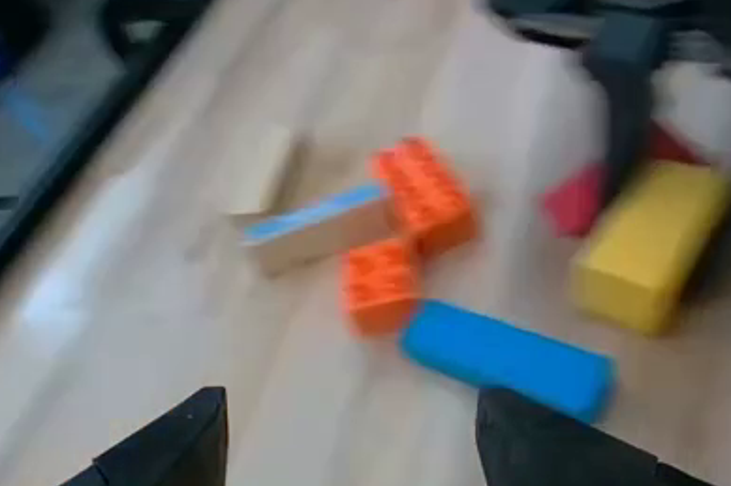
Input: If a divider is placed between the orange studded block at pixel (378, 265) and the yellow block at pixel (634, 261), on which side of it in the image does the yellow block at pixel (634, 261) end up, left or right?
Output: Right.
Input: If the yellow block at pixel (634, 261) and the orange studded block at pixel (378, 265) traded places, would the yellow block at pixel (634, 261) then be on the left or right of the orange studded block at pixel (378, 265) in the photo?
Output: Left.
